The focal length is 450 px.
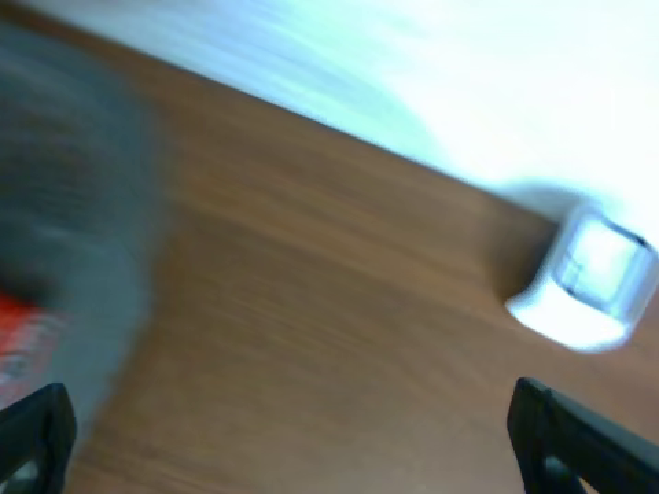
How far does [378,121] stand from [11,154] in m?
0.386

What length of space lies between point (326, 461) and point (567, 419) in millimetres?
400

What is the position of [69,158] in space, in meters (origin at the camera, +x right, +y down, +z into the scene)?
(-0.267, -0.091, 0.437)

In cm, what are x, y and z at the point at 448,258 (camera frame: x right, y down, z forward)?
(13.4, 1.3, 51.8)

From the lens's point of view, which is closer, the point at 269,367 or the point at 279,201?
the point at 269,367

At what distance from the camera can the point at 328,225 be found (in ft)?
1.637

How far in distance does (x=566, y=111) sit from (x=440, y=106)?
111 mm

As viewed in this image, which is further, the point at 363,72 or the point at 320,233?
the point at 320,233

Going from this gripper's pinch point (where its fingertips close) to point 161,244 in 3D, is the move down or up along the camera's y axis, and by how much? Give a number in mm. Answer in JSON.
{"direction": "up", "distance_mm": 36}

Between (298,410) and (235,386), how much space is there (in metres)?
0.067

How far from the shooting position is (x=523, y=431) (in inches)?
3.55

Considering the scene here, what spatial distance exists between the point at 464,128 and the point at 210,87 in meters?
0.290

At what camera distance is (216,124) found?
1.654 ft

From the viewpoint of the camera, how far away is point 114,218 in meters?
0.432

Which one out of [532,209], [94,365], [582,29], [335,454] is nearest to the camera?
[582,29]

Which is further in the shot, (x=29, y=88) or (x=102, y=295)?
(x=29, y=88)

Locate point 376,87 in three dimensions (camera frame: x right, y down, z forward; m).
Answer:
(0.047, -0.162, 0.457)

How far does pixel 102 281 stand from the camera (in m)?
0.411

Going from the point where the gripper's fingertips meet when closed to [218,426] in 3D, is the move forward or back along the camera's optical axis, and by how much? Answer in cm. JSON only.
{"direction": "forward", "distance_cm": 32.6}

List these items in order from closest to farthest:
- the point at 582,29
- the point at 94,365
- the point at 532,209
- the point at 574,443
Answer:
the point at 574,443
the point at 582,29
the point at 94,365
the point at 532,209

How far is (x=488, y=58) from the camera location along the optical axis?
0.384m

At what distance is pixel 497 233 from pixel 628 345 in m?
0.194

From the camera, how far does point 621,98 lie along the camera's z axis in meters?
0.382

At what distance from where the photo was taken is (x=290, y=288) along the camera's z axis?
1.545 ft

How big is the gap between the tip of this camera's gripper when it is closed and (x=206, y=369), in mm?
366

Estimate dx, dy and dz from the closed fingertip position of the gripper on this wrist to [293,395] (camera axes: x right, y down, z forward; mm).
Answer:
(-29, 115, 348)

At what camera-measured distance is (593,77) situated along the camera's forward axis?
1.213 ft
